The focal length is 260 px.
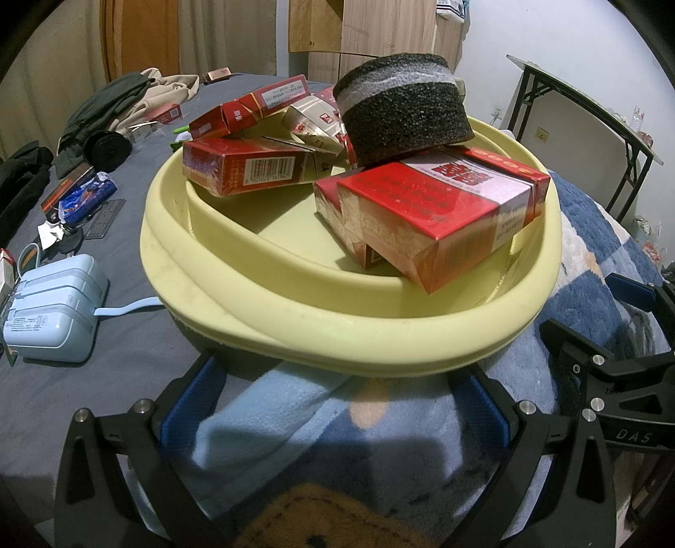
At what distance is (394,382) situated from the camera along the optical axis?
0.332ft

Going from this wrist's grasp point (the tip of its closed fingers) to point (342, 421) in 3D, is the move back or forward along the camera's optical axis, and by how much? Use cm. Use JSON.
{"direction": "back", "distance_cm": 4.0}

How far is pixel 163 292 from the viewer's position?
2.78 inches

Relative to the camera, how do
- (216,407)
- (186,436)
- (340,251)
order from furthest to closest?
(340,251) → (216,407) → (186,436)

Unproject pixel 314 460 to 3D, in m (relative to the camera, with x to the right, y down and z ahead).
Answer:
(-0.009, 0.065, 0.080)

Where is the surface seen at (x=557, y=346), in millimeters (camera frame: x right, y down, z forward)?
(128, 36, 110)

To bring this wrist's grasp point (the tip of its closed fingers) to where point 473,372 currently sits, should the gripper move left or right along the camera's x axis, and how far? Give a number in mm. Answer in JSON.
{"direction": "right", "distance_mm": 54}

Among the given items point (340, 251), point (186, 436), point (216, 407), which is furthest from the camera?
point (340, 251)

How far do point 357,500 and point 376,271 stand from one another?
3.91 inches

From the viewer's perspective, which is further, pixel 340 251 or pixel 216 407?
pixel 340 251

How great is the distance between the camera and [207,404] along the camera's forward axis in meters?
0.09

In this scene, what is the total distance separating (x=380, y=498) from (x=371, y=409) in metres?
0.04

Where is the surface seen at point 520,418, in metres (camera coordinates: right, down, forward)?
(0.061, 0.045, 0.064)

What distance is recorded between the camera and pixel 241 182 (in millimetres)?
109

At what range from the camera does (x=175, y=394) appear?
0.07 m

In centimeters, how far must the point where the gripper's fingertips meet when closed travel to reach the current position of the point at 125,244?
16.1

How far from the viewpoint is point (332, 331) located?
0.06 meters

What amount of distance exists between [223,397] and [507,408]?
110 millimetres

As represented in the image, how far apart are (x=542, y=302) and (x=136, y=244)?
0.22m

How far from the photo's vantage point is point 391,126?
0.313 ft

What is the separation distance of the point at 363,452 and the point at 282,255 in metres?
0.08

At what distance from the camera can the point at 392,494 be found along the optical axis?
74 mm

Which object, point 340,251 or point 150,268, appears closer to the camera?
point 150,268

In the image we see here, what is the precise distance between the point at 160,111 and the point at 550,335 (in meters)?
0.44

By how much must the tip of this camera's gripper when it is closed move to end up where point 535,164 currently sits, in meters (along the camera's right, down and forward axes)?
(0.169, -0.139, 0.028)

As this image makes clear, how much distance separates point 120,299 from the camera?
4.41 inches

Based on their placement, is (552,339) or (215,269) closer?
(215,269)
